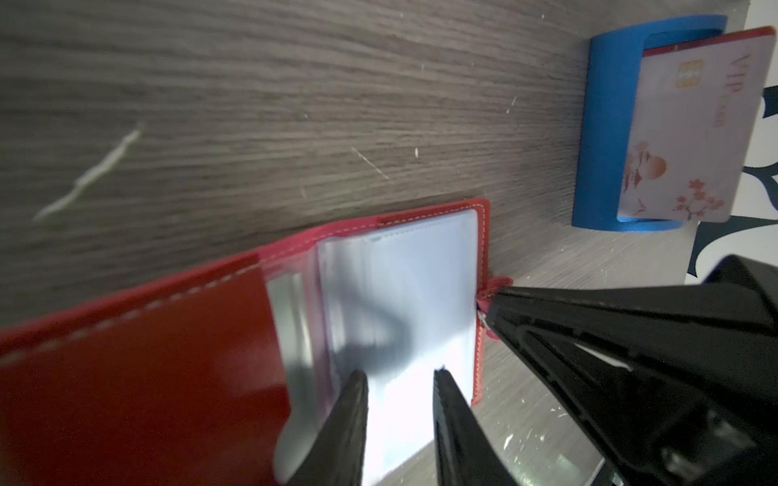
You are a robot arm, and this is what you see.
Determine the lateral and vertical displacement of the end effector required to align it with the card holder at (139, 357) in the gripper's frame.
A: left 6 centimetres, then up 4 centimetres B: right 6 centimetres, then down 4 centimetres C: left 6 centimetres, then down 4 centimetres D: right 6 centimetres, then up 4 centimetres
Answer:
A
